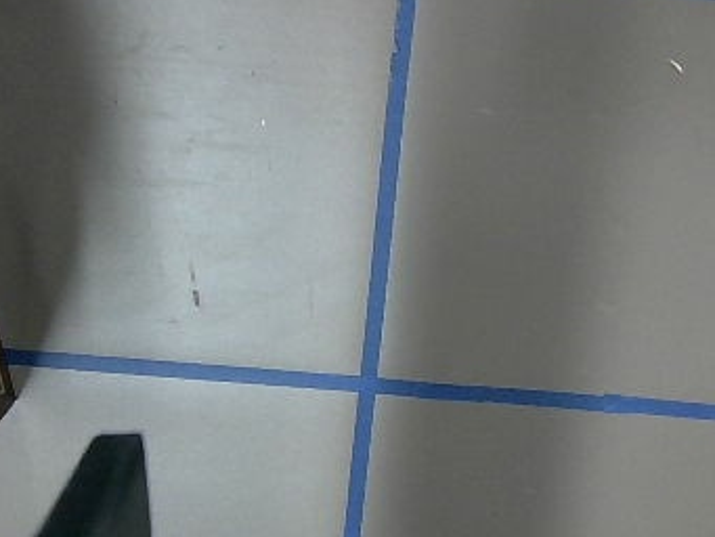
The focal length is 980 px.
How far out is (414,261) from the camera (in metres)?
0.545

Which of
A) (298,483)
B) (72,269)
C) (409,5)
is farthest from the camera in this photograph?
(298,483)

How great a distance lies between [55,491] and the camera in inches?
22.98

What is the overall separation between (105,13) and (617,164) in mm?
284

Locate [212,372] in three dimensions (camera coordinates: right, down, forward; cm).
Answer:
(-8.2, 5.9, 56.3)

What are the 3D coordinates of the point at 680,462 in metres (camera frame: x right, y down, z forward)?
(0.190, 0.114, 0.582)

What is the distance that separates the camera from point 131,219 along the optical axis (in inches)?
21.18

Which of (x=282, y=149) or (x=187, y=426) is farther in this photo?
(x=187, y=426)

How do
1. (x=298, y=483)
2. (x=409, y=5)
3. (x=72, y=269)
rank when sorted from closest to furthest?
(x=409, y=5)
(x=72, y=269)
(x=298, y=483)

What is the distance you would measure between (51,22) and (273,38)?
0.116 meters

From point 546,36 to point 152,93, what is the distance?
0.211 meters

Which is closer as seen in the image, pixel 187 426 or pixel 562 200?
pixel 562 200

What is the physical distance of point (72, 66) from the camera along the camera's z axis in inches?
20.25

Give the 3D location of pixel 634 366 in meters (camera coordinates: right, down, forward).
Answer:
(0.158, 0.056, 0.564)

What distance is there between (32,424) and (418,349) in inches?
8.88

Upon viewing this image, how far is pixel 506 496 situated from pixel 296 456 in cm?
12.6

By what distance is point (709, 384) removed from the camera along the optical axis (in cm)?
56.8

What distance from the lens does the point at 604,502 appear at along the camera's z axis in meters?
0.588

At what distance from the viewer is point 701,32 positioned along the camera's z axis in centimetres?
51.0

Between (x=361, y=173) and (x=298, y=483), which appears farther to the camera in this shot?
(x=298, y=483)

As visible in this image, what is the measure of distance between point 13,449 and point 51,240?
129mm

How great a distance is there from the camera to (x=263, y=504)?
0.587 m

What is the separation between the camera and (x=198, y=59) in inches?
20.22
